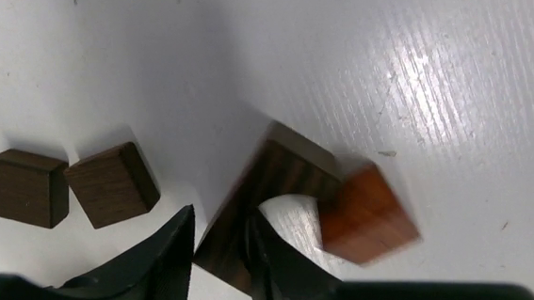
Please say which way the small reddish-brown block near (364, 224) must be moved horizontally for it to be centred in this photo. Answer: left
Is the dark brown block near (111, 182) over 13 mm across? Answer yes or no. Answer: yes
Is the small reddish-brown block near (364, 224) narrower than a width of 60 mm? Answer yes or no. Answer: yes
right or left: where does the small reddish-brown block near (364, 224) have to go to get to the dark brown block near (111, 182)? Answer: left
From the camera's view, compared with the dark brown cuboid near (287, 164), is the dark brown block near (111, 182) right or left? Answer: left
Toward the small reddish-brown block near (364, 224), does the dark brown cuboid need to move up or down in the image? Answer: down
